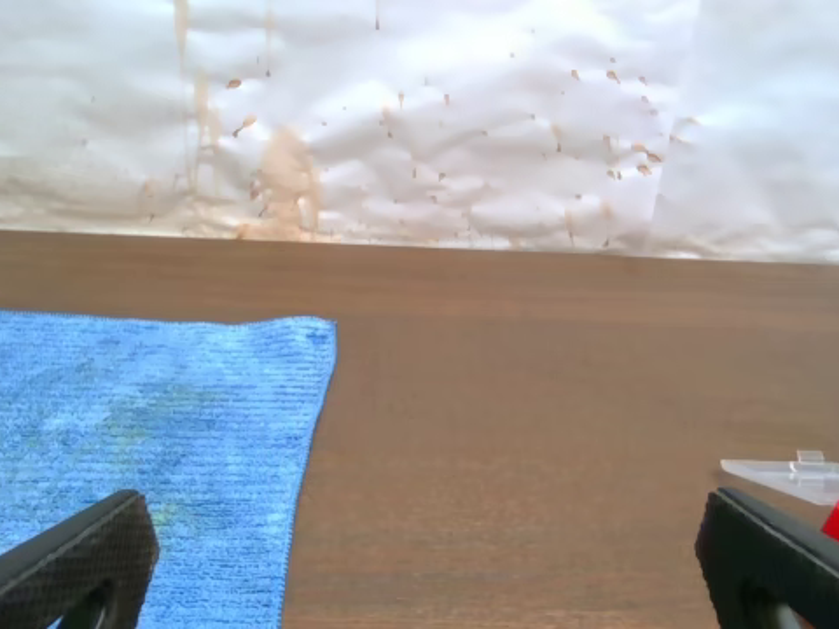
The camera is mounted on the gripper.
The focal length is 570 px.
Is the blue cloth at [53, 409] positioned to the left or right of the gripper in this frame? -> With respect to the fingers, the blue cloth at [53, 409] is located on the left.
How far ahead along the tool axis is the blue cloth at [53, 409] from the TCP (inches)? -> The forward offset of the blue cloth at [53, 409] from the gripper's fingertips along the approach axis is 8.2 inches.
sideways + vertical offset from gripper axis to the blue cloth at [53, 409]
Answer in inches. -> In the end effector's frame, pointing the fingers straight at the blue cloth at [53, 409] calls for a shift of 9.6 inches to the left and 5.5 inches down.
